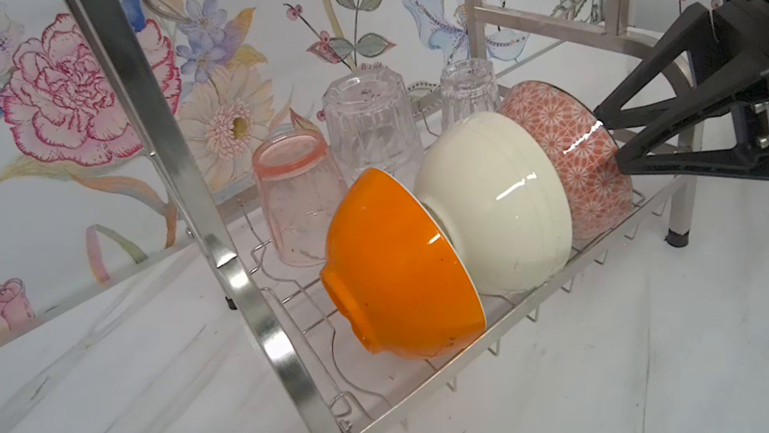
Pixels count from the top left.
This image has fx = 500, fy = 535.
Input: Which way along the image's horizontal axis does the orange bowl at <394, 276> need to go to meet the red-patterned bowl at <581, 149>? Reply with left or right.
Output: Right
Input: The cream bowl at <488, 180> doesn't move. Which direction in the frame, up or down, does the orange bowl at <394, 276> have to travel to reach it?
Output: Up
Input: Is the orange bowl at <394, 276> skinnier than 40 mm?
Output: No
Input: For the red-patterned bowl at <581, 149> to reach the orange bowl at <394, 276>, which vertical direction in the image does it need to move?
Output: Down
